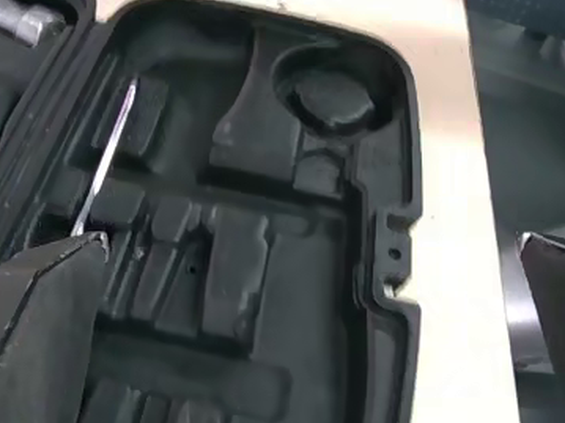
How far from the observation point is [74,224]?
0.217 metres

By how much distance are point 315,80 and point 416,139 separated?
0.185ft

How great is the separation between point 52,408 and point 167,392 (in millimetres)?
124

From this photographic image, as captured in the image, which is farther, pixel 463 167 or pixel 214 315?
pixel 463 167

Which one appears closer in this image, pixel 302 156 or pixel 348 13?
pixel 302 156

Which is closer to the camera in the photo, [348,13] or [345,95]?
[345,95]

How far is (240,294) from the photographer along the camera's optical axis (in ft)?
0.679

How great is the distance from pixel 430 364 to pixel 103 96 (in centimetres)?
16.7

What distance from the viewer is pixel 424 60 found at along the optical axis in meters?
0.334

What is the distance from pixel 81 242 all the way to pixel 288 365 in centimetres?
13.2

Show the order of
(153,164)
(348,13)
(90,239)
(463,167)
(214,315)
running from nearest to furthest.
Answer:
(90,239)
(214,315)
(153,164)
(463,167)
(348,13)

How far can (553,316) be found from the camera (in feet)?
0.315

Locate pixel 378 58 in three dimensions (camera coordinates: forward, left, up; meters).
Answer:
(0.288, -0.044, 0.070)

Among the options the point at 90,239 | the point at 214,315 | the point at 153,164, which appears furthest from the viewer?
the point at 153,164

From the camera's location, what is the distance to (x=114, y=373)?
7.69 inches

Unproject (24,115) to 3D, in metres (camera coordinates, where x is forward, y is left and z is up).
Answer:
(0.236, 0.099, 0.037)

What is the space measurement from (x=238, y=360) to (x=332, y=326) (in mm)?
37

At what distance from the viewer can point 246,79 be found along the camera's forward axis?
0.270 m

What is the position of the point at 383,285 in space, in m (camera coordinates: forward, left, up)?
(0.213, -0.034, -0.025)

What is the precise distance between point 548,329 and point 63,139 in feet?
0.627

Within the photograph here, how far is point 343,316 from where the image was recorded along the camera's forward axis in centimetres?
22.5

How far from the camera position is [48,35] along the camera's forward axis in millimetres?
272

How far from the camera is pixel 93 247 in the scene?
0.321 ft
